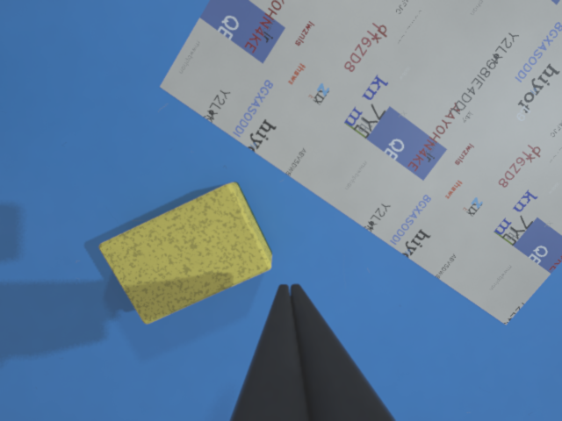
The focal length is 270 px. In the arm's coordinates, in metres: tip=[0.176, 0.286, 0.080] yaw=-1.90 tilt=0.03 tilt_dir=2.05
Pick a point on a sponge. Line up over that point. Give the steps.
Sponge: at (189, 253)
Spot straight below the gripper: (285, 253)
Error right in the picture ≈ -0.058 m
Error up in the picture ≈ 0.011 m
Picture right, in the arm's axes = (cos(yaw), sin(yaw)) = (cos(-1.90), sin(-1.90)) = (-0.323, -0.946)
Picture up, in the arm's axes = (-sin(yaw), cos(yaw)) = (0.946, -0.323)
Move = error right · picture right + error up · picture up = -0.058 · (-0.323, -0.946) + 0.011 · (0.946, -0.323) = (0.029, 0.051) m
Goal = tip + move = (0.176, 0.286) + (0.029, 0.051) = (0.205, 0.337) m
Length of the move = √(0.029² + 0.051²) = 0.059 m
Lined up already (within 0.02 m)? 0.059 ≥ 0.02, so no
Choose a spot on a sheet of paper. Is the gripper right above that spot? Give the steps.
Sheet of paper: at (403, 123)
Spot straight below the gripper: (285, 253)
Error right in the picture ≈ 0.077 m
Error up in the picture ≈ 0.089 m
Picture right, in the arm's axes = (cos(yaw), sin(yaw)) = (cos(-1.90), sin(-1.90)) = (-0.323, -0.946)
Picture up, in the arm's axes = (-sin(yaw), cos(yaw)) = (0.946, -0.323)
Move = error right · picture right + error up · picture up = 0.077 · (-0.323, -0.946) + 0.089 · (0.946, -0.323) = (0.059, -0.102) m
Goal = tip + move = (0.176, 0.286) + (0.059, -0.102) = (0.235, 0.184) m
Length of the move = √(0.059² + (-0.102)²) = 0.118 m
Lined up (within 0.02 m)? 0.118 ≥ 0.02, so no
